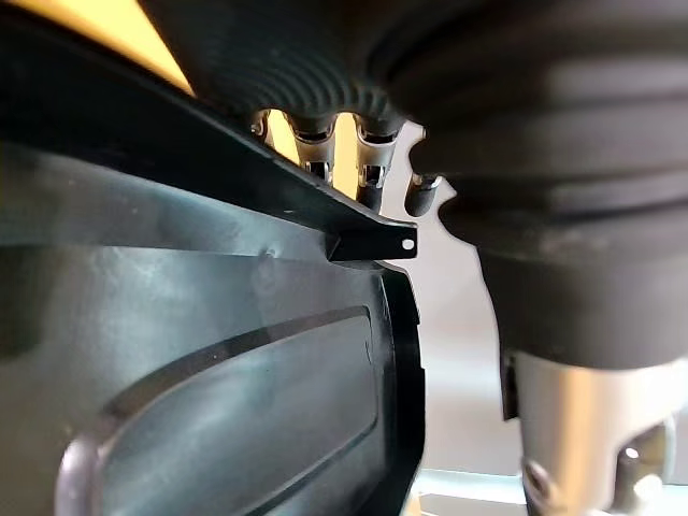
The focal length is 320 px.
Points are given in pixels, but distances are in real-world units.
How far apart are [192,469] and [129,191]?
0.271ft

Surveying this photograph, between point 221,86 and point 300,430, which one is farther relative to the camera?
point 300,430

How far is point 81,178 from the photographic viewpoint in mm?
78

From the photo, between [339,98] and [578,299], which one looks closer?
[578,299]

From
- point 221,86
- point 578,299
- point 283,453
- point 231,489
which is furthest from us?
point 283,453

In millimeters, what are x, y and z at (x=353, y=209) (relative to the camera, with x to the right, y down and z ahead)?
(0, -23, 130)

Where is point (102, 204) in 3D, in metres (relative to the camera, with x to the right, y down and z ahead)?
(-0.063, -0.016, 0.082)

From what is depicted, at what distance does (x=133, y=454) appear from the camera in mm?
82

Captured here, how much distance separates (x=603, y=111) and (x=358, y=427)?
0.190 meters

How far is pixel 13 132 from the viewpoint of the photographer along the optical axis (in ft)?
0.218

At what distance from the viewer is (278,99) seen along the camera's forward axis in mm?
81

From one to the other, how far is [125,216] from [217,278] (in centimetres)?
3.4

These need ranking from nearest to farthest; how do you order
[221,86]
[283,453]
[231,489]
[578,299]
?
[578,299] → [221,86] → [231,489] → [283,453]

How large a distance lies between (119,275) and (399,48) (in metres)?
0.084

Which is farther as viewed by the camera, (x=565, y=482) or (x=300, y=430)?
(x=300, y=430)

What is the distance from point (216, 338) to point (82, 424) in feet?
0.133

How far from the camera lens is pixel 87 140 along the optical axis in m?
0.074

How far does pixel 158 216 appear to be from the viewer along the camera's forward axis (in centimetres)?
9.4

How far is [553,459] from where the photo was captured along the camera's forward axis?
5.0 centimetres

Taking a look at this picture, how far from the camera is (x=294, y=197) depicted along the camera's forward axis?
4.51 inches

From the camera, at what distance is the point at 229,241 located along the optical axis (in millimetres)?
116

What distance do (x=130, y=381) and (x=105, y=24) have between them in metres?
0.085

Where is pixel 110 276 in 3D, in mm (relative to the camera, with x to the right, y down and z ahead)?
(-61, 2, 82)
